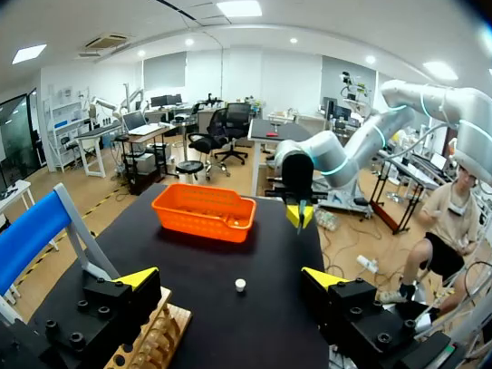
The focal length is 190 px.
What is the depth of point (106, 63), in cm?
341.1
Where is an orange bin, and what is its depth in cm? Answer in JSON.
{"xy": [210, 202], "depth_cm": 64.3}
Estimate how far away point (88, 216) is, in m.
1.81
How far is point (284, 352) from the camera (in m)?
0.27
